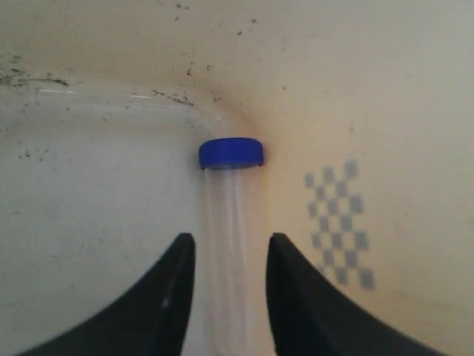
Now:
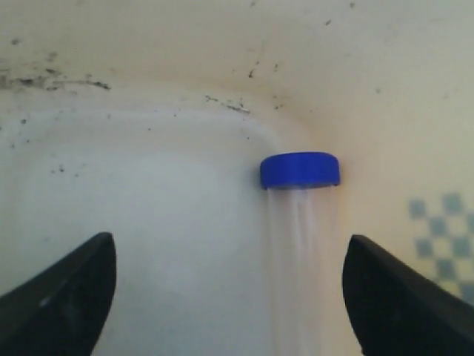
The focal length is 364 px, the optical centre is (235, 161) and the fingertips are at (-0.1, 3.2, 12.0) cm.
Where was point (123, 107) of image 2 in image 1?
[81, 101]
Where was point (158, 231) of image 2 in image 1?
[112, 205]
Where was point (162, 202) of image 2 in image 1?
[116, 182]
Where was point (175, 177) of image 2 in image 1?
[128, 161]
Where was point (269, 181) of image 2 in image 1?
[204, 162]
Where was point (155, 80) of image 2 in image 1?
[107, 78]
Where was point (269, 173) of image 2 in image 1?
[205, 155]
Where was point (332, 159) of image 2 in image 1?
[256, 143]
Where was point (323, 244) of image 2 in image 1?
[249, 215]
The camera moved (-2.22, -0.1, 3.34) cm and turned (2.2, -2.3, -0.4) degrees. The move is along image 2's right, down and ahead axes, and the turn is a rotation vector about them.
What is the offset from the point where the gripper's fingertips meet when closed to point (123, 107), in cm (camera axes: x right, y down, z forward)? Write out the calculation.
Same point in image 1: (81, 101)
Lens distortion: small
Corrected for the turn = (81, 101) rotated by (-2.2, 2.3, 0.4) degrees = (99, 115)
Disparity in x = 99 - 123 = -24 px
Pixels from centre = 99 - 235 = -136 px
Depth = (focal length × move right - pixels from centre × move ahead) / disparity = (364 × (-2.22) - (-136) × 3.34) / (-24) = (-808.08 - (-454.24)) / (-24) = -353.84 / (-24) = 14.7 cm
Right of the camera = (x - centre x) × depth / focal length = (123 - 235) × 14.7 / 364 = -4.5 cm
Down from the camera = (y - centre y) × depth / focal length = (107 - 161) × 14.7 / 364 = -2.2 cm
From the fingertips = (right, down, depth) - fingertips = (-4.5, -2.2, 14.7) - (-0.1, 3.2, 12.0) = (-4.4, -5.4, 2.7) cm
Would the fingertips close on that exact spot? no
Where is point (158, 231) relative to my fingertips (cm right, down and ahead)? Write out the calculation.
Same point in image 1: (112, 205)
Lens distortion: small
Corrected for the turn = (112, 205) rotated by (-2.2, 2.3, 0.4) degrees = (127, 218)
Disparity in x = 127 - 158 = -31 px
Pixels from centre = 127 - 235 = -108 px
Depth = (focal length × move right - pixels from centre × move ahead) / disparity = (364 × (-2.22) - (-108) × 3.34) / (-31) = (-808.08 - (-360.72)) / (-31) = -447.36 / (-31) = 14.4 cm
Right of the camera = (x - centre x) × depth / focal length = (158 - 235) × 14.4 / 364 = -3.0 cm
Down from the camera = (y - centre y) × depth / focal length = (231 - 161) × 14.4 / 364 = 2.8 cm
From the fingertips = (right, down, depth) - fingertips = (-3.0, 2.8, 14.4) - (-0.1, 3.2, 12.0) = (-2.9, -0.4, 2.4) cm
Would the fingertips close on that exact spot? no
